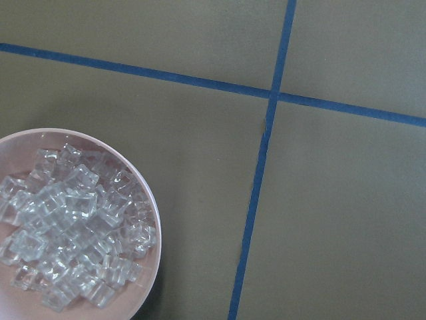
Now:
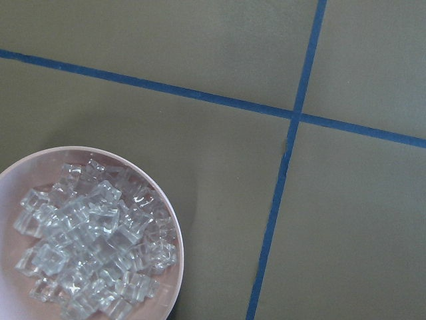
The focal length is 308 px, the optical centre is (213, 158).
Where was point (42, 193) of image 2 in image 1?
[19, 180]
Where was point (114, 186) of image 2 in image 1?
[91, 170]
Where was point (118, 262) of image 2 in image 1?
[97, 246]
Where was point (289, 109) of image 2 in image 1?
[267, 89]
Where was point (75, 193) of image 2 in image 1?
[53, 180]
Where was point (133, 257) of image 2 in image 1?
[113, 241]
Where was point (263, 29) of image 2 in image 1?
[238, 9]
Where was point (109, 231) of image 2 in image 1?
[87, 215]
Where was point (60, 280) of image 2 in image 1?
[40, 267]
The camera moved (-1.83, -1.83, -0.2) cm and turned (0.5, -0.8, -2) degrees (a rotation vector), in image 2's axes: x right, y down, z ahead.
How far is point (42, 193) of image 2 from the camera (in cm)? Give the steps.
In image 1: (19, 180)
Lens distortion: small
Corrected for the turn = (19, 180) rotated by (-0.5, 0.8, 2) degrees = (24, 176)
Shift in x = 24 − 42 = -18 px
Pixels from centre = 24 − 213 = -189 px
Depth = (focal length × move right − pixels from centre × move ahead) ÷ shift = (308 × (-1.83) − (-189) × (-0.2)) ÷ (-18) = (-563.64 − 37.8) ÷ (-18) = -601.44 ÷ (-18) = 33.4 cm
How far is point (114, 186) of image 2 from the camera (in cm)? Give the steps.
In image 1: (91, 170)
Lens distortion: small
Corrected for the turn = (91, 170) rotated by (-0.5, 0.8, 2) degrees = (96, 168)
Shift in x = 96 − 114 = -18 px
Pixels from centre = 96 − 213 = -117 px
Depth = (focal length × move right − pixels from centre × move ahead) ÷ shift = (308 × (-1.83) − (-117) × (-0.2)) ÷ (-18) = (-563.64 − 23.4) ÷ (-18) = -587.04 ÷ (-18) = 32.6 cm
